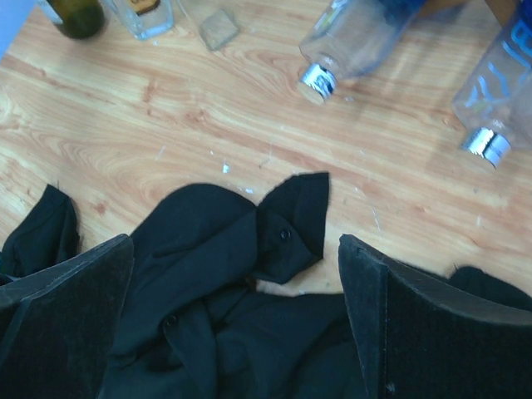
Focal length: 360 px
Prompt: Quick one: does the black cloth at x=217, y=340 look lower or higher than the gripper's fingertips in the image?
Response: lower

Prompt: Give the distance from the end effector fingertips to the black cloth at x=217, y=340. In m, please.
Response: 0.195

